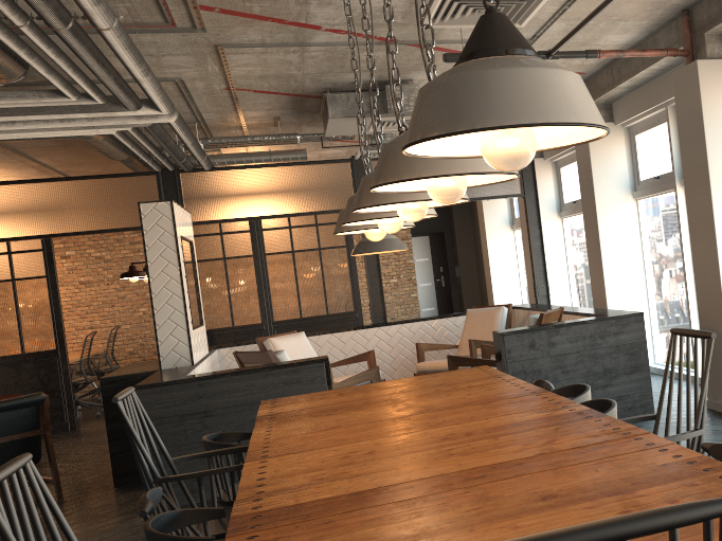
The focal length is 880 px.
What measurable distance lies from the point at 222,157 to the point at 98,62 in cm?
567

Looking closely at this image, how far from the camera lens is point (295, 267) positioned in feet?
38.4

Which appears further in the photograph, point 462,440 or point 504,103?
point 462,440

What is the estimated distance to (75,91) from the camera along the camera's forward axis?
258 inches

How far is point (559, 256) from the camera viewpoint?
460 inches

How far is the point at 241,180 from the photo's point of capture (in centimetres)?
1067

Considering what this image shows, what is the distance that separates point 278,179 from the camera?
421 inches

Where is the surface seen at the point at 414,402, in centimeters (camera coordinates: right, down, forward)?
(23, 57, 392)

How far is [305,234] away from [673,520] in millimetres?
10821

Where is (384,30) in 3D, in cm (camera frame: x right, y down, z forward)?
(17, -173, 663)

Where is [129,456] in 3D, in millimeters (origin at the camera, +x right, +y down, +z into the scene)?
(-1640, 1411, 7560)

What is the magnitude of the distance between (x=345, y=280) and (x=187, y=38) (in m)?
5.44

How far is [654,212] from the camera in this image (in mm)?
8528

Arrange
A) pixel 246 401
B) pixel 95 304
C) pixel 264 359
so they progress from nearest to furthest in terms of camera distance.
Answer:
pixel 246 401, pixel 264 359, pixel 95 304

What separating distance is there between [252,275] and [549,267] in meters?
3.67

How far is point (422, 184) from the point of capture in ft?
7.80

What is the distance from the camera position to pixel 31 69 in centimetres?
739

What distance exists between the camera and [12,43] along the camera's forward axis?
5243 millimetres

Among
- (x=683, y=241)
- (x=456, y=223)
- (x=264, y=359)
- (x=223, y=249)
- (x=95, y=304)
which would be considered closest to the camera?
(x=264, y=359)

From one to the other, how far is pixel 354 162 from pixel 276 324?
2.31 meters

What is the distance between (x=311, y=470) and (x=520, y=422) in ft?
2.28

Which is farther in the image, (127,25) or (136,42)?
(136,42)

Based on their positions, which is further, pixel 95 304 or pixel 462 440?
pixel 95 304
